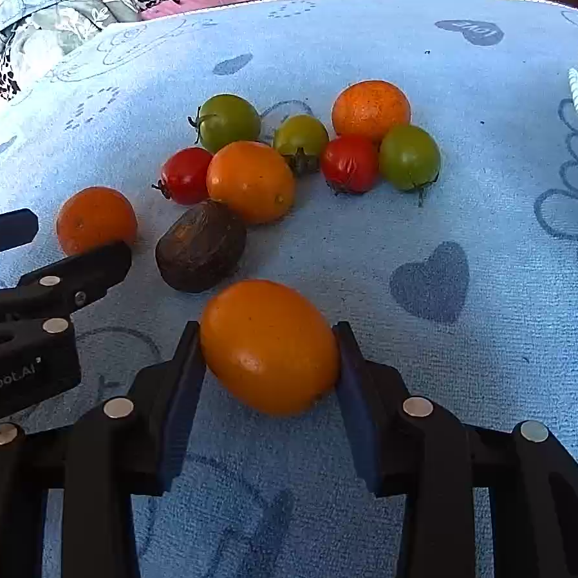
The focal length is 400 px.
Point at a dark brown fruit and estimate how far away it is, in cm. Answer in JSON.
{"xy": [200, 246], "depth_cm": 14.6}
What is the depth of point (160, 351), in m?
0.15
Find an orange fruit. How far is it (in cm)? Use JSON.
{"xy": [270, 347], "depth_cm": 9.9}
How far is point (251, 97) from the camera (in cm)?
26.5
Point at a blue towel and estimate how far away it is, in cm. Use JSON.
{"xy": [537, 349], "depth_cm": 10.9}
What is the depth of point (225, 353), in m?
0.10
